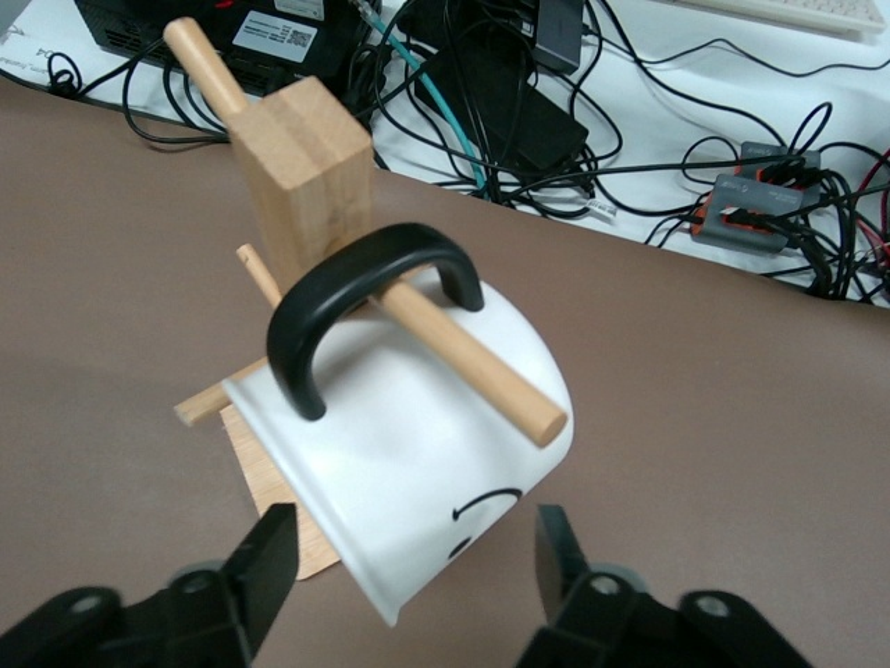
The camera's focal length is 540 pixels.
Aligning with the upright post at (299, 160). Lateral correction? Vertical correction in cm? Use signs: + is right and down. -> [-2.4, -10.6]
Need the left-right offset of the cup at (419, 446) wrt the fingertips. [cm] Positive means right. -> +0.2
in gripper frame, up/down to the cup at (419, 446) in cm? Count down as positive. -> -3.5
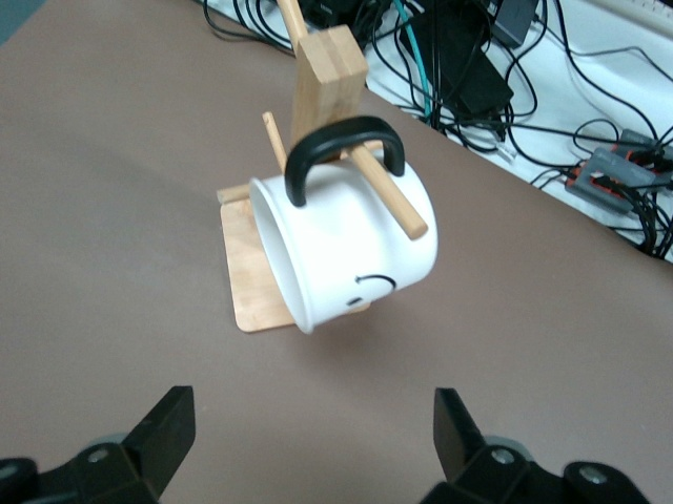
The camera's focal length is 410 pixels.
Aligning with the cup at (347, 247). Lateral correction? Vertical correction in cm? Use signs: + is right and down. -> [+1.4, -6.3]
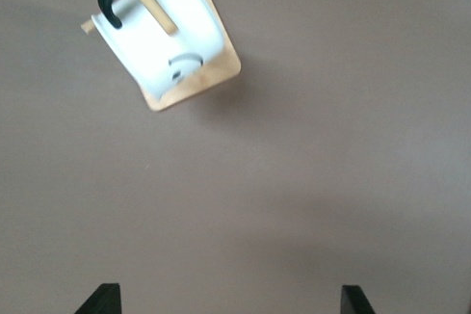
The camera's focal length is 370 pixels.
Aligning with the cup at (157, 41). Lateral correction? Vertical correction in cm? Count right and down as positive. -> [-7.1, -15.1]
